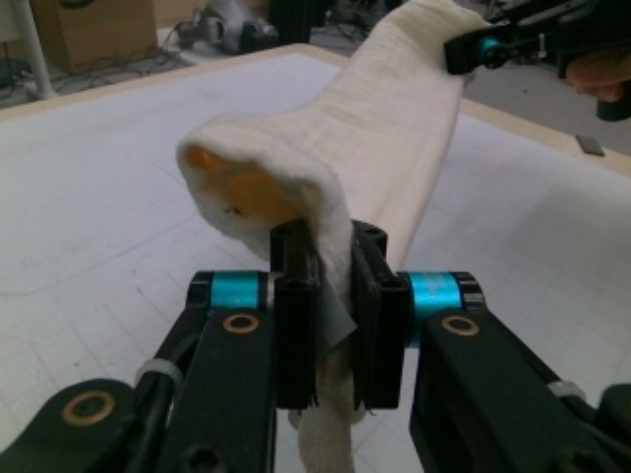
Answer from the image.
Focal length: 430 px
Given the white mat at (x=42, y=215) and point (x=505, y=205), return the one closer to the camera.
It looks like the white mat at (x=42, y=215) is nearer.
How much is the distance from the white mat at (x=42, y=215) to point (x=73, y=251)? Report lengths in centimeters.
About 4.7 cm.
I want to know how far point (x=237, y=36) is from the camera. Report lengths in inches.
About 93.7 in from the camera.
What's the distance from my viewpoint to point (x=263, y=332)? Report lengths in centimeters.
Close to 6.7 cm.
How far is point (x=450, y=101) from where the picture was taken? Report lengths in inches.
It's 10.4 in away.
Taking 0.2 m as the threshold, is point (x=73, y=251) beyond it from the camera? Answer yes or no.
Yes.
